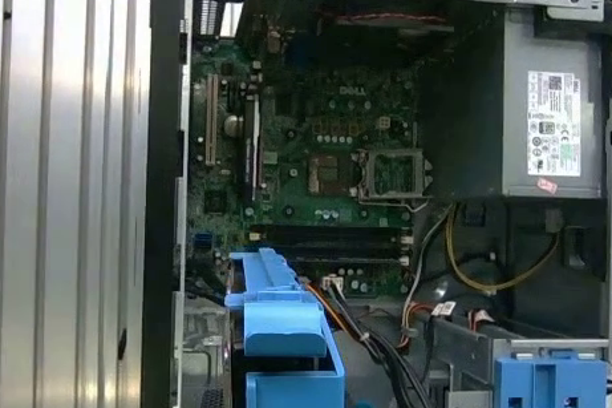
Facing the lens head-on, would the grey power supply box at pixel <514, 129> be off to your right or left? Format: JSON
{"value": "left"}
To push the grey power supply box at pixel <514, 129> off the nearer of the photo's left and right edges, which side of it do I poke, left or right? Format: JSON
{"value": "left"}
